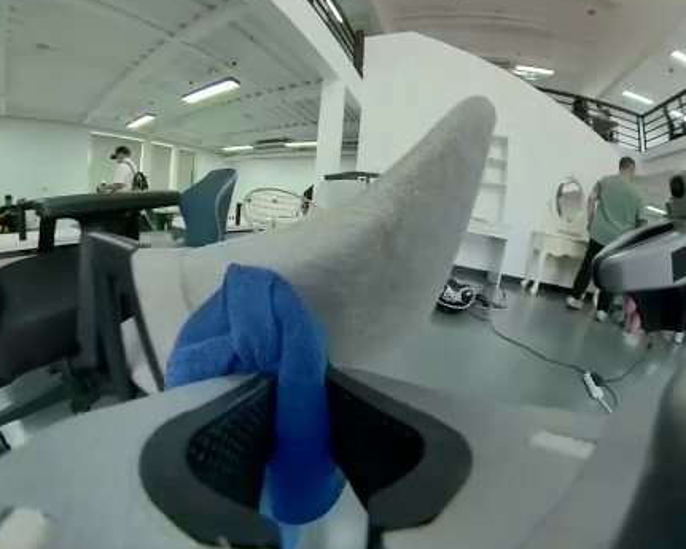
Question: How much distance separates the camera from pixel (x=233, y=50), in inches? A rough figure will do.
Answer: 80 inches or so.

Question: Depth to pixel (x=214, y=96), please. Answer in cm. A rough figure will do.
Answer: It's roughly 322 centimetres from the lens.

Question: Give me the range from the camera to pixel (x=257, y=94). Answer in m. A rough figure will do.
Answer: It's roughly 3.34 metres from the lens.

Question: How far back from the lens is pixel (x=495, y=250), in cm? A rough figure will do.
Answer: The camera is 307 centimetres from pixel (x=495, y=250).

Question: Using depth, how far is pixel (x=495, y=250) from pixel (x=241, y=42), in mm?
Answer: Around 4102 millimetres, point to point.

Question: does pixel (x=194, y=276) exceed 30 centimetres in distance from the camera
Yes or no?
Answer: No

